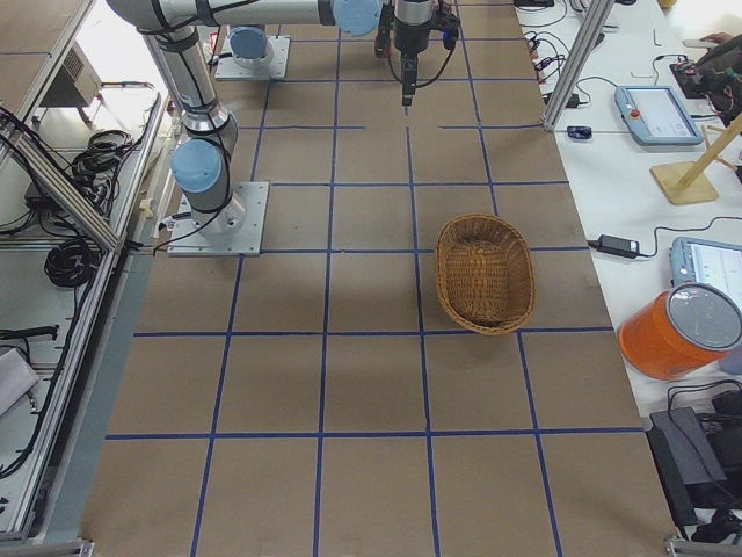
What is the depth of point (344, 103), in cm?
148.5
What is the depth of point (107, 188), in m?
2.12
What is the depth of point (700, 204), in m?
1.35
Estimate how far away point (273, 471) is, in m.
0.91
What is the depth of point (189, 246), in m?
1.18
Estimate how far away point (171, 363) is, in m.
1.03
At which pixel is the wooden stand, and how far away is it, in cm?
(683, 182), 137.0 cm
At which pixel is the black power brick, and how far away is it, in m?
(604, 243), 1.266 m
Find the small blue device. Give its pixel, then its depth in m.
(576, 131), 1.496 m
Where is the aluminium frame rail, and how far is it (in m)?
(593, 24), 1.102 m
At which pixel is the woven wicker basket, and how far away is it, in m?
(485, 262), 1.141 m
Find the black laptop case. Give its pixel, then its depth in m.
(698, 456), 0.901 m
